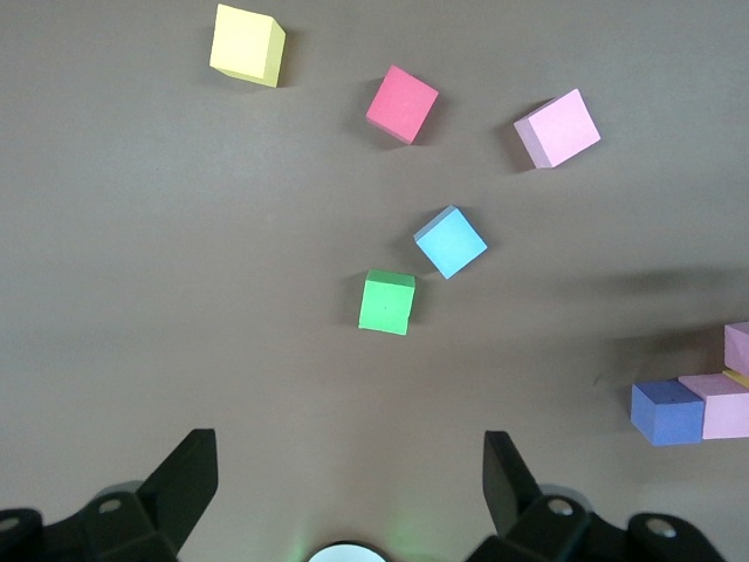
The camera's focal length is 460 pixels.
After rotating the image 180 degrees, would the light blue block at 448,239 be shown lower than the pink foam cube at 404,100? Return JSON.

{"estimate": "no"}

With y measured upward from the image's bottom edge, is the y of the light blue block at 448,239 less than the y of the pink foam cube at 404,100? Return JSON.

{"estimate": "yes"}

